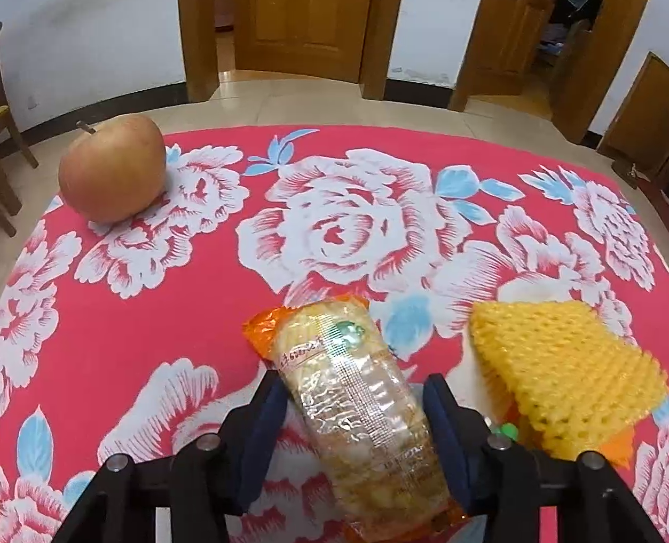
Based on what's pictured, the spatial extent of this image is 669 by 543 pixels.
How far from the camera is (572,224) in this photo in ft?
0.659

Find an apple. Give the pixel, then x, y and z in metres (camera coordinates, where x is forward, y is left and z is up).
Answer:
(115,175), at (0.142, 0.118, 0.054)

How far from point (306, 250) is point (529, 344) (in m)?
0.113

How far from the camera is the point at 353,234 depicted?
17.4 centimetres

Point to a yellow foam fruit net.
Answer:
(560, 369)

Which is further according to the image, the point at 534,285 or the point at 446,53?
the point at 446,53

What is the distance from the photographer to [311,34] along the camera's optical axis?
1.428m

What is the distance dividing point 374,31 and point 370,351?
5.362 ft

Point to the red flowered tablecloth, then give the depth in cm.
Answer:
[192,316], 14.0 cm

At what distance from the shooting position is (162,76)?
4.143 feet

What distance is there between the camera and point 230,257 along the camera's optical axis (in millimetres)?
161

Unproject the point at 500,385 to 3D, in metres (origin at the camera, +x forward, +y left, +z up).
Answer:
(0.119, -0.069, -0.047)

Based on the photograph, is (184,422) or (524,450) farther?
(184,422)

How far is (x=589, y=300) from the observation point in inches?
6.26

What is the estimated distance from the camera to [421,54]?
1.280 meters

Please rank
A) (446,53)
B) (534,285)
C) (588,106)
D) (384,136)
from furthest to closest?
1. (588,106)
2. (446,53)
3. (384,136)
4. (534,285)

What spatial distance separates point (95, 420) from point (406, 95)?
172.4 centimetres

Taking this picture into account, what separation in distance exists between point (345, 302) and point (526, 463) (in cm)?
8.5

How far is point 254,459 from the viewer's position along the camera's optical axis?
7.7 cm

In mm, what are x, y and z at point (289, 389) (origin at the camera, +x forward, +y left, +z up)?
(110, 16, -41)
